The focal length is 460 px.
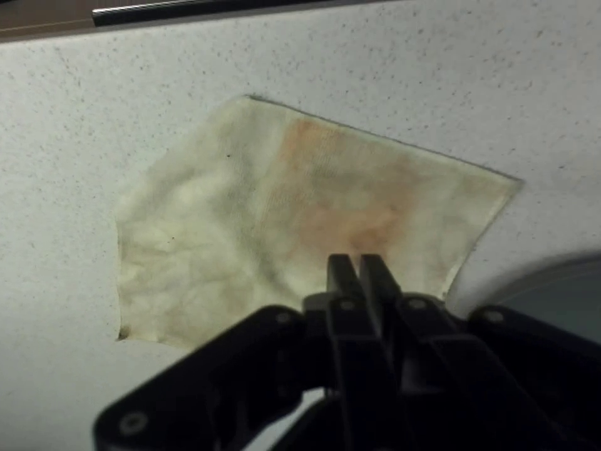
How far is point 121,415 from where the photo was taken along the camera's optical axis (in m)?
0.09

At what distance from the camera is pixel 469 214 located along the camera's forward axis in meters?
0.35

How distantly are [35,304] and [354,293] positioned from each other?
450mm

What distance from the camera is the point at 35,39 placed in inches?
12.20

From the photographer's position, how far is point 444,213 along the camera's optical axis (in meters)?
0.35

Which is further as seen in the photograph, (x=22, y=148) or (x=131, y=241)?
(x=131, y=241)

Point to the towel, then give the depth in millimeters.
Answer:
(216,212), 376 millimeters

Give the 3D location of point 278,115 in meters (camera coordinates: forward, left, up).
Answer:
(0.320, 0.015, 0.077)

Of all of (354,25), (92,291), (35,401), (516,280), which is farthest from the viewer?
(35,401)

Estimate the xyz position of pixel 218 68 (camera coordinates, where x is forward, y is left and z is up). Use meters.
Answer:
(0.307, 0.056, 0.106)

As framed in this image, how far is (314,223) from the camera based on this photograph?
37.1 centimetres

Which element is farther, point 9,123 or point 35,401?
point 35,401

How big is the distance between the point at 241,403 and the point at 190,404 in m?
0.02

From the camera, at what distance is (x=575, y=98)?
0.29 metres

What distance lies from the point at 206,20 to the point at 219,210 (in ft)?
0.48

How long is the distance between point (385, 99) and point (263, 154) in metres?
0.09

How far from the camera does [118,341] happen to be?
1.600ft

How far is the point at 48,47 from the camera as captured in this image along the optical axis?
12.26 inches
